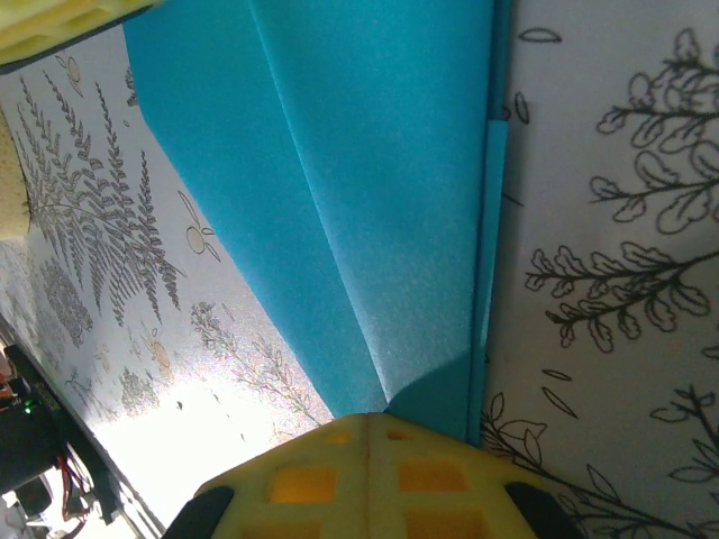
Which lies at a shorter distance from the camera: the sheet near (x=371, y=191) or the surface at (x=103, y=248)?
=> sheet near (x=371, y=191)
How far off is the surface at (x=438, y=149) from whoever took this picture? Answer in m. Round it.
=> 0.06
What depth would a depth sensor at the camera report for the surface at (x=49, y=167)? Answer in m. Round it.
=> 0.18
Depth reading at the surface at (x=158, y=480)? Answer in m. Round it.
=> 0.23
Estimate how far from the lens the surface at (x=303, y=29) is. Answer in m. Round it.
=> 0.07
